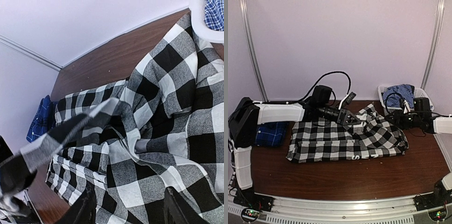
range offset point column 218, row 47 behind point column 203, row 205: 6.8 cm
deeper of point column 211, row 214 and point column 162, row 127: point column 162, row 127
point column 48, row 117 z distance from camera: 59.0 cm
point column 139, row 13 depth value: 38.9 cm
point column 161, row 218 range from camera: 17.8 cm
